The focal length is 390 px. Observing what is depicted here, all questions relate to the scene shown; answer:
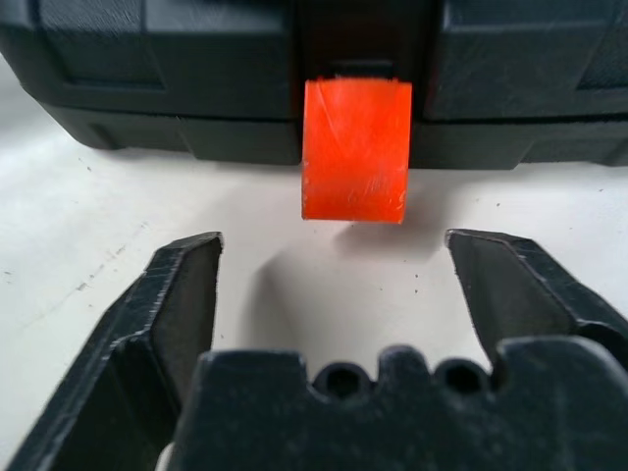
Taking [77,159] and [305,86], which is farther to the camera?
[77,159]

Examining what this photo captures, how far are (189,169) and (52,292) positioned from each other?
5.9 cm

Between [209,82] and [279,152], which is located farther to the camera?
[279,152]

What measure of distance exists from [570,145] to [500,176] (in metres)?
0.021

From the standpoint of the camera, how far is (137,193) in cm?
13.4

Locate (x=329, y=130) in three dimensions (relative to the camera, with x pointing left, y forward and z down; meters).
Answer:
(-0.004, 0.092, -0.024)

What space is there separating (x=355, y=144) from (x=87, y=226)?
0.096m

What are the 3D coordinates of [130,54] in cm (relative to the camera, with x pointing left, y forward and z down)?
(4.6, 9.8, -4.5)

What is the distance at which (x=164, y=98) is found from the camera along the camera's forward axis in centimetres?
10.7

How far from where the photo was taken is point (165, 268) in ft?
0.239

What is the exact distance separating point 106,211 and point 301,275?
72 millimetres

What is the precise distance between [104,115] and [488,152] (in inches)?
4.60

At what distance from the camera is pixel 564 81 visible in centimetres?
9.3

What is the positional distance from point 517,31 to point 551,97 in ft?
0.075

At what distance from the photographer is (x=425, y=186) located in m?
0.127

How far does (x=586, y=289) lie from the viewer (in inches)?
2.56

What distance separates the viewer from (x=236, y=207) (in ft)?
0.422

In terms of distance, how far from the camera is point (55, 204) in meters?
0.133

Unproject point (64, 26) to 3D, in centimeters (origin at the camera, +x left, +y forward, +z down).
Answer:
(6.1, 9.4, -5.0)

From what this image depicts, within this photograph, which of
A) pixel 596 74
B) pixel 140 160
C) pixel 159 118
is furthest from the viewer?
pixel 140 160

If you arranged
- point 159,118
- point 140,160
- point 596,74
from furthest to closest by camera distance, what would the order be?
1. point 140,160
2. point 159,118
3. point 596,74

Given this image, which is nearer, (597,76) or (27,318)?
(597,76)

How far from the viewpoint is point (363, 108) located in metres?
0.091
